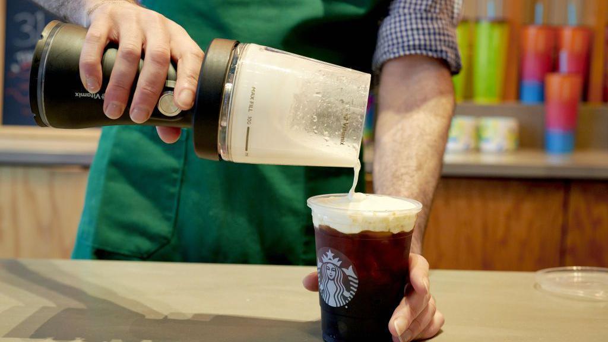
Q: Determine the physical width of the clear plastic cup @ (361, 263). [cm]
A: 7.9cm
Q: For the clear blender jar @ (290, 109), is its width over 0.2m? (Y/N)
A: N
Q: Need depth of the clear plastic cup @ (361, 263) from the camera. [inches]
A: 33.6in
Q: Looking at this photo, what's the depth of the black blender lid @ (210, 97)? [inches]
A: 33.5in
